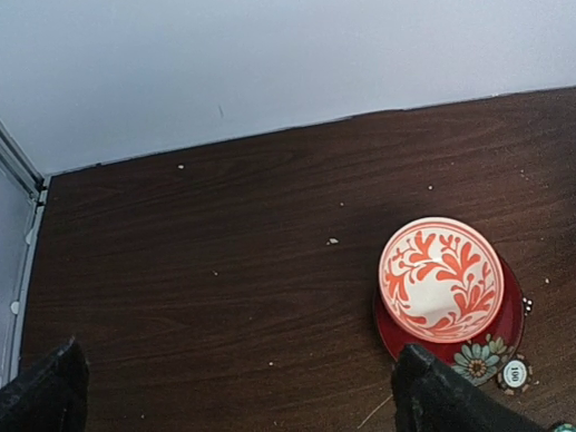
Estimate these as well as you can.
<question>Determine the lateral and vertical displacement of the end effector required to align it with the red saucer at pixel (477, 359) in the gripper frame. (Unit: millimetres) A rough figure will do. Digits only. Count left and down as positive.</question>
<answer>[-218, 175]</answer>
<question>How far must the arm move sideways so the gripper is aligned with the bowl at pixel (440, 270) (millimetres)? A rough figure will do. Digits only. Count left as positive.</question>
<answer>-191</answer>
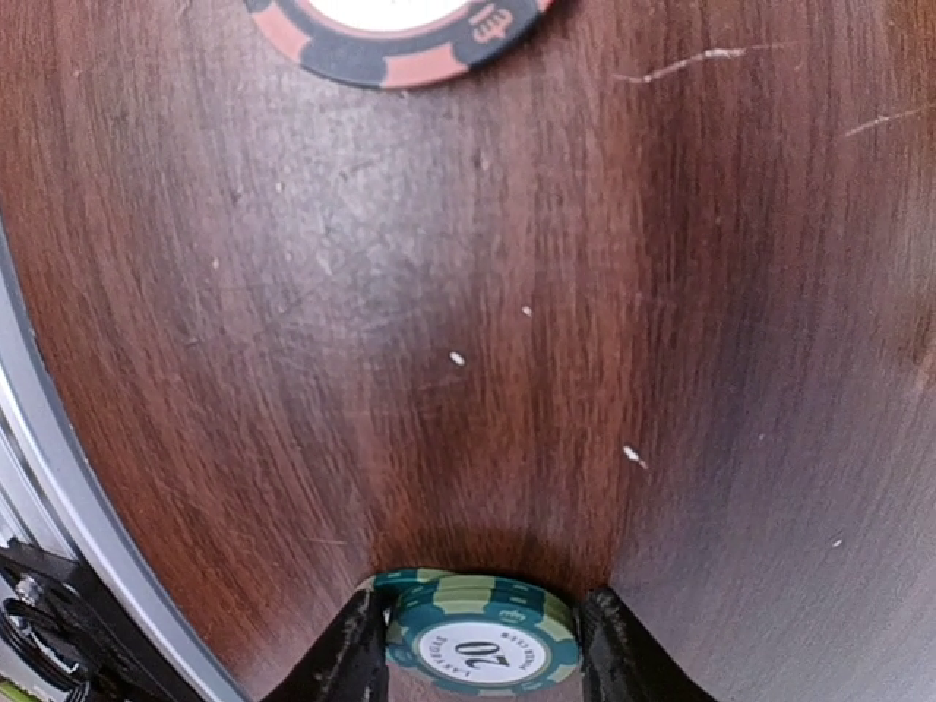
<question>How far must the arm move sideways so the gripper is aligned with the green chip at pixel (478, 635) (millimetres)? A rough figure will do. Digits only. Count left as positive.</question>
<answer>1</answer>
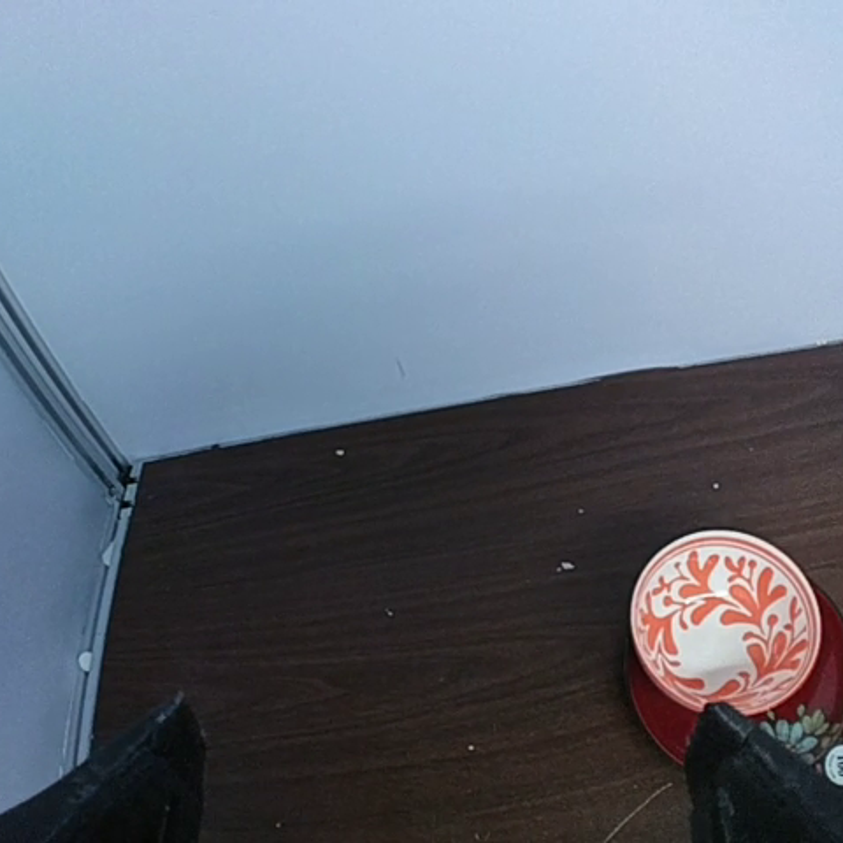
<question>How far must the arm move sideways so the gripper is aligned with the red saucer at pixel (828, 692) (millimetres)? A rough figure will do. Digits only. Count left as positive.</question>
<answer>-242</answer>
